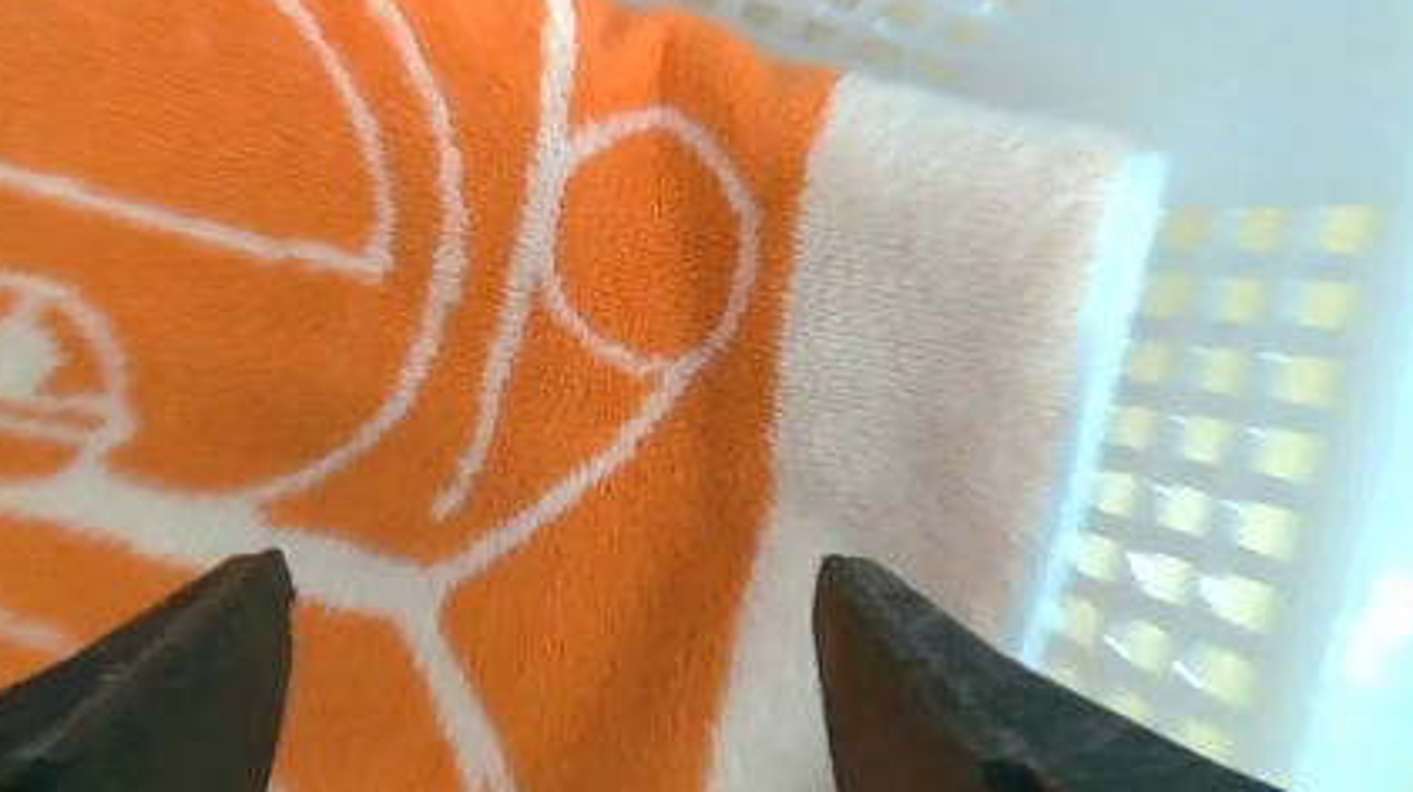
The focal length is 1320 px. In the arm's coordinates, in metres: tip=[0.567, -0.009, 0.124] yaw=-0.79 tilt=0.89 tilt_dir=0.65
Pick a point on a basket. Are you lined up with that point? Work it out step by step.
Basket: pixel (1267, 286)
Spot straight below the gripper: (502, 531)
Offset right in the image ≈ 0.101 m
Offset up in the image ≈ 0.037 m
Image right, in the arm's axes = (cos(yaw), sin(yaw)) = (cos(-0.79), sin(-0.79)) = (0.704, -0.710)
Image up, in the arm's axes = (-sin(yaw), cos(yaw)) = (0.710, 0.704)
Move = offset right × image right + offset up × image up = 0.101 × (0.704, -0.710) + 0.037 × (0.710, 0.704) = (0.097, -0.046) m
Target = tip + move = (0.567, -0.009) + (0.097, -0.046) = (0.664, -0.055) m
Distance to move = √(0.097² + (-0.046)²) = 0.107 m
Lined up (within 0.02 m)? 0.107 ≥ 0.02, so no
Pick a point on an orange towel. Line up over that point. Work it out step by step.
Orange towel: pixel (196, 387)
Spot straight below the gripper: (502, 531)
Offset right in the image ≈ -0.049 m
Offset up in the image ≈ 0.025 m
Image right, in the arm's axes = (cos(yaw), sin(yaw)) = (cos(-0.79), sin(-0.79)) = (0.704, -0.710)
Image up, in the arm's axes = (-sin(yaw), cos(yaw)) = (0.710, 0.704)
Move = offset right × image right + offset up × image up = -0.049 × (0.704, -0.710) + 0.025 × (0.710, 0.704) = (-0.017, 0.052) m
Target = tip + move = (0.567, -0.009) + (-0.017, 0.052) = (0.550, 0.043) m
Distance to move = √((-0.017)² + 0.052²) = 0.055 m
Lined up already (within 0.02 m)? 0.055 ≥ 0.02, so no
